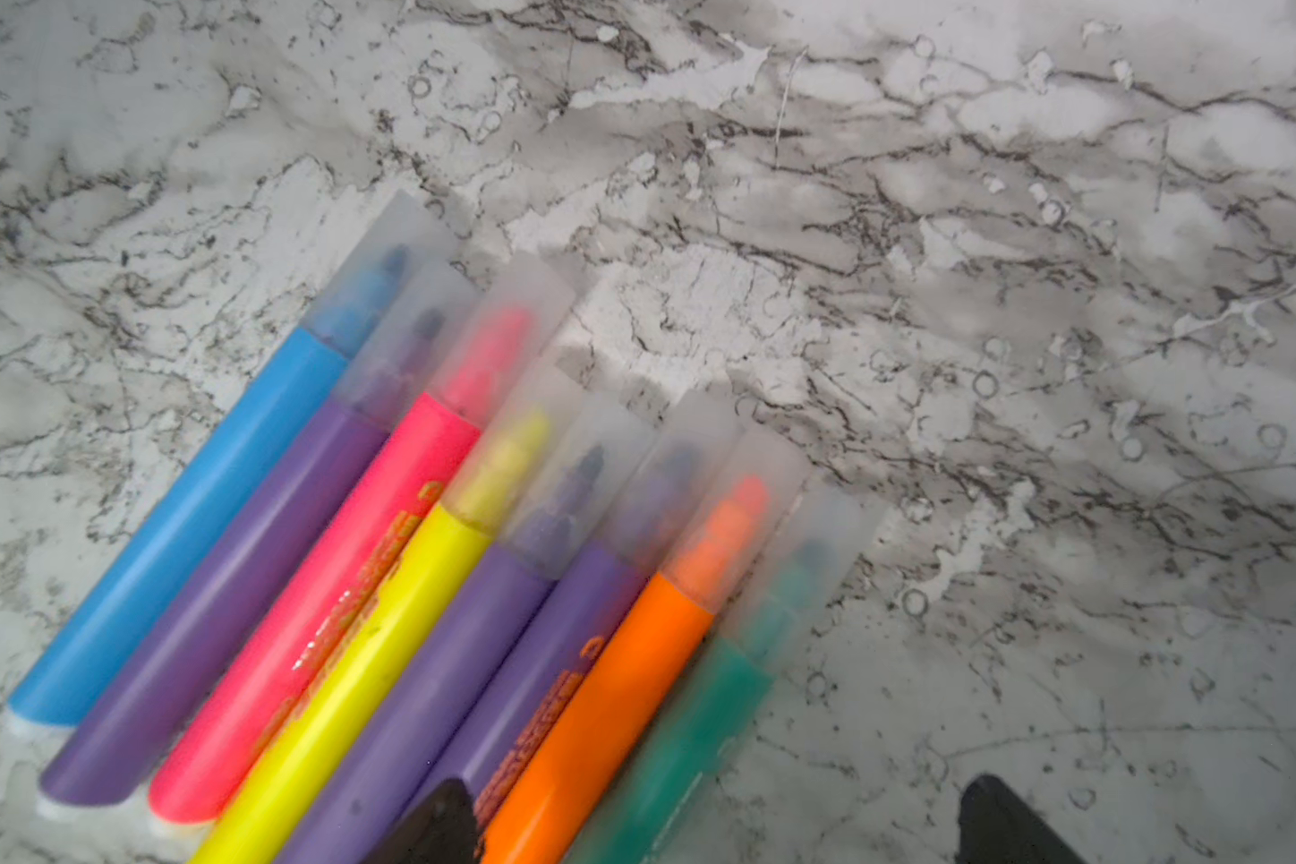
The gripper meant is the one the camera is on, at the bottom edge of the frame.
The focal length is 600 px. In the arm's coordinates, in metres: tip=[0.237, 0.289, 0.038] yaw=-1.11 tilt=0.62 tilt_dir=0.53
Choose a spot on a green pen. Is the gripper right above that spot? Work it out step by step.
Green pen: at (631, 840)
Where the gripper would land: (734, 761)
Offset right in the image ~ -0.020 m
Offset up in the image ~ -0.013 m
Image right, in the arm's axes = (cos(yaw), sin(yaw)) = (cos(-1.11), sin(-1.11)) = (0.445, -0.896)
Image up, in the arm's axes = (-sin(yaw), cos(yaw)) = (0.896, 0.445)
Move = offset right * image right + offset up * image up = -0.020 * (0.445, -0.896) + (-0.013) * (0.896, 0.445) = (-0.021, 0.012) m
Goal = tip + move = (0.237, 0.289) + (-0.021, 0.012) = (0.216, 0.301) m
Distance to move = sqrt((-0.021)**2 + 0.012**2) = 0.024 m
Lined up (within 0.02 m)? 0.024 >= 0.02, so no
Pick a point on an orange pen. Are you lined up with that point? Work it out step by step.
Orange pen: at (573, 746)
Where the gripper would land: (734, 761)
Offset right in the image ~ -0.031 m
Offset up in the image ~ 0.004 m
Image right, in the arm's axes = (cos(yaw), sin(yaw)) = (cos(-1.11), sin(-1.11)) = (0.445, -0.896)
Image up, in the arm's axes = (-sin(yaw), cos(yaw)) = (0.896, 0.445)
Move = offset right * image right + offset up * image up = -0.031 * (0.445, -0.896) + 0.004 * (0.896, 0.445) = (-0.010, 0.030) m
Goal = tip + move = (0.237, 0.289) + (-0.010, 0.030) = (0.227, 0.319) m
Distance to move = sqrt((-0.010)**2 + 0.030**2) = 0.032 m
Lined up (within 0.02 m)? 0.032 >= 0.02, so no
